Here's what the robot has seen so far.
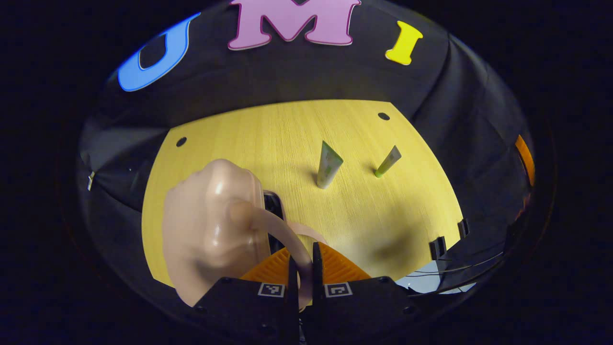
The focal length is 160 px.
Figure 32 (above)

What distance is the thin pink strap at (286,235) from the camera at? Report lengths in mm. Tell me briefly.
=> Approximately 111 mm.
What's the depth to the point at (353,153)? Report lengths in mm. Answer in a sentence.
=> I'd say 420 mm.
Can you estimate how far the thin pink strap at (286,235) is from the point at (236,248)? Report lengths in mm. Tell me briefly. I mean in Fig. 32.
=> 55 mm
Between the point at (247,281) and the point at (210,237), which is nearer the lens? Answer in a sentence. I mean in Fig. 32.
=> The point at (247,281) is in front.
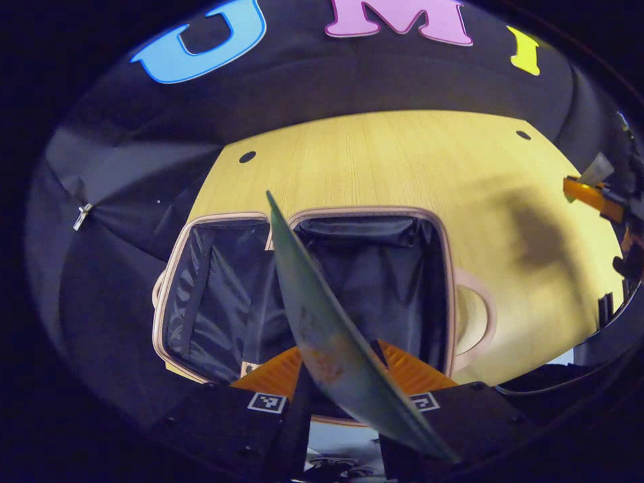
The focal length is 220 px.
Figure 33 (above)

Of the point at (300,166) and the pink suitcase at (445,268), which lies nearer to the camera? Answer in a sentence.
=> The pink suitcase at (445,268) is the nearer one.
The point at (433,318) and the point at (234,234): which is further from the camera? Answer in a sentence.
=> The point at (234,234), it's more distant.
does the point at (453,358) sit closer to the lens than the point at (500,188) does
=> Yes
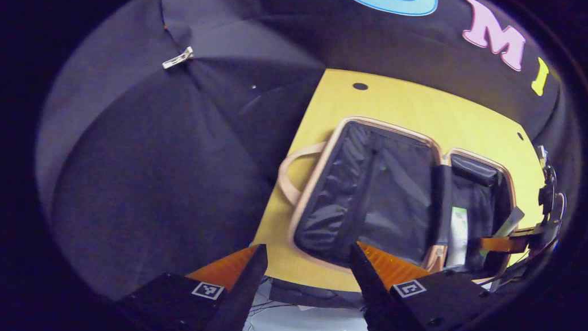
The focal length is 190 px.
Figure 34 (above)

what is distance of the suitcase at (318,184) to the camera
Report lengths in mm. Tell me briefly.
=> About 250 mm.
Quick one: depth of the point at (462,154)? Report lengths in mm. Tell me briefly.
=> About 239 mm from the camera.
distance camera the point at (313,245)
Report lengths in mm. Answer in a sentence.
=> I'd estimate 215 mm.
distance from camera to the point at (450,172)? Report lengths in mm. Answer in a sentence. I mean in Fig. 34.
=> The camera is 223 mm from the point at (450,172).
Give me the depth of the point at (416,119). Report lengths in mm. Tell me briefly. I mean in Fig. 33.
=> Roughly 480 mm.
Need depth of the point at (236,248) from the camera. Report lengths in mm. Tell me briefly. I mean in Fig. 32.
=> Estimated at 116 mm.
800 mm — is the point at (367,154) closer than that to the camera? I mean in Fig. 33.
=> Yes
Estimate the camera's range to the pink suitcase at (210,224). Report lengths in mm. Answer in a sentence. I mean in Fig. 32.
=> It's about 113 mm away.
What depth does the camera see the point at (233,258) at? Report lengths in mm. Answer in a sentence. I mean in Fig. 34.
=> The camera is 112 mm from the point at (233,258).
